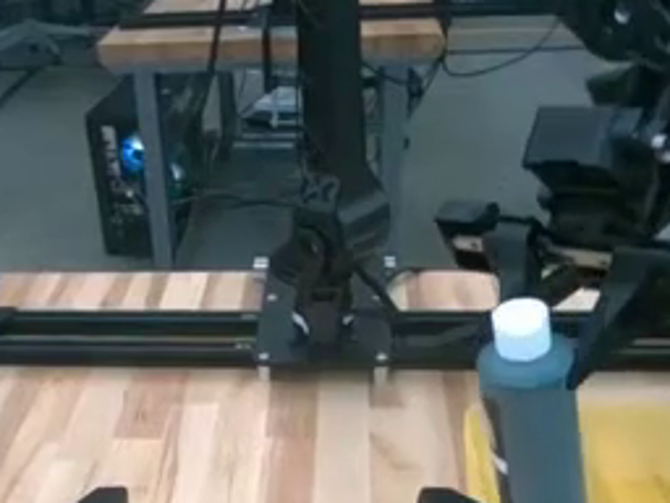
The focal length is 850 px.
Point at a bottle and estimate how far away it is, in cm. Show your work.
Location: (529, 423)
Edge pixels: (493, 427), (576, 420)
Apparent size = √((576 − 493)² + (427 − 420)²) = 83 px
True size ≈ 4.4 cm
Depth = focal length × true size / apparent size = 850 × 4.4 / 83 = 45.1 cm
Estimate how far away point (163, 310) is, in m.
0.891
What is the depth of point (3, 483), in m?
0.701
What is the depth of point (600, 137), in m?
0.430
